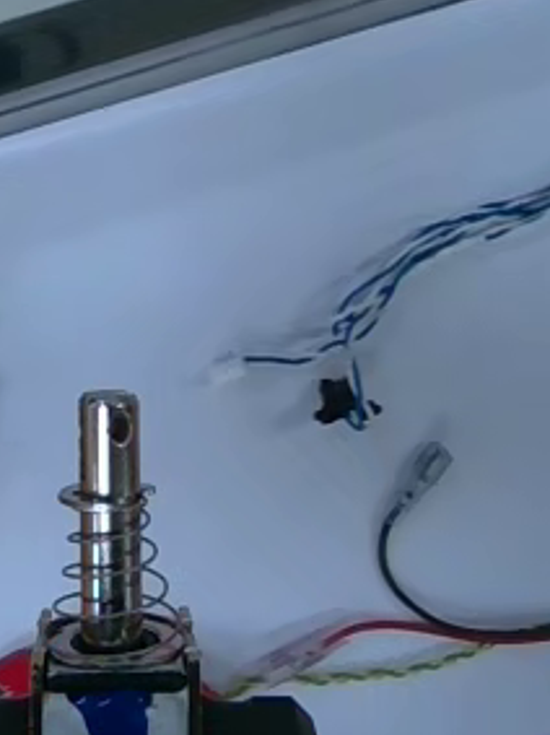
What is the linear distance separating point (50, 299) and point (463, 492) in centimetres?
11.5

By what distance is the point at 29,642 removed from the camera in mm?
243

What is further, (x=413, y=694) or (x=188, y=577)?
(x=413, y=694)

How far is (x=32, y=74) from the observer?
17.2 cm

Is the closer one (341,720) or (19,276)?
(19,276)

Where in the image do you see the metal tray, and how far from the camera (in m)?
(169,29), 0.177 m

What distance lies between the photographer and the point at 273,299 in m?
0.232

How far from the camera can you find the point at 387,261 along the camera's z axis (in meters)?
0.237

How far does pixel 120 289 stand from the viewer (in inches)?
8.66

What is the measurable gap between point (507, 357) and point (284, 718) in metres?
0.167

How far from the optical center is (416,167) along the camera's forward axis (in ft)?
0.759

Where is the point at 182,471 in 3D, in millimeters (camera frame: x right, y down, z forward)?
(-22, 24, 240)

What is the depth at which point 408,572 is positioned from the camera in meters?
0.269

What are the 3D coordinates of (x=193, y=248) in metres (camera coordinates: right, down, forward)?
(-0.018, -0.026, 0.222)

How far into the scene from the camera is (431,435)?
0.257 metres

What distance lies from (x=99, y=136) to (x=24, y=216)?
0.023 meters

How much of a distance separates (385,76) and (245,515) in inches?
4.18

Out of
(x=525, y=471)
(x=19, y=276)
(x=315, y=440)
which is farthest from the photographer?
(x=525, y=471)
